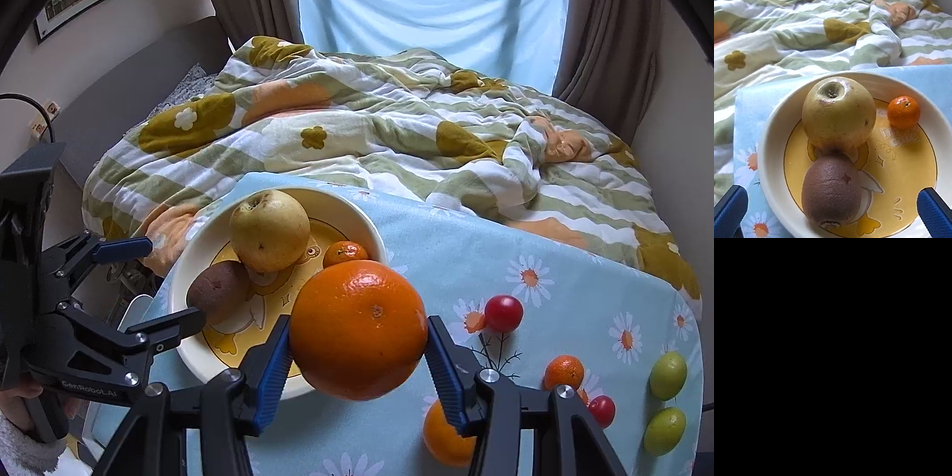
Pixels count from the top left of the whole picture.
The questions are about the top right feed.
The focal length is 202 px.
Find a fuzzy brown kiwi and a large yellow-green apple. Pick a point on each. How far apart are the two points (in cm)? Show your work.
Fuzzy brown kiwi: pixel (830, 189), depth ≈ 14.7 cm
Large yellow-green apple: pixel (839, 114), depth ≈ 16.2 cm
Offset in the image plane ≈ 5.8 cm
Depth offset = 16.2 - 14.7 = 1.5 cm
Distance = sqrt(offset in the image plane^2 + depth offset^2) = sqrt(5.8^2 + 1.5^2) = 6.0 cm
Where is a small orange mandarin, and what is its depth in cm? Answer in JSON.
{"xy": [903, 111], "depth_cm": 20.2}
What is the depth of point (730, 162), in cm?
36.1
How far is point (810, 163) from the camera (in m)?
0.20
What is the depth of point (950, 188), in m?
0.17
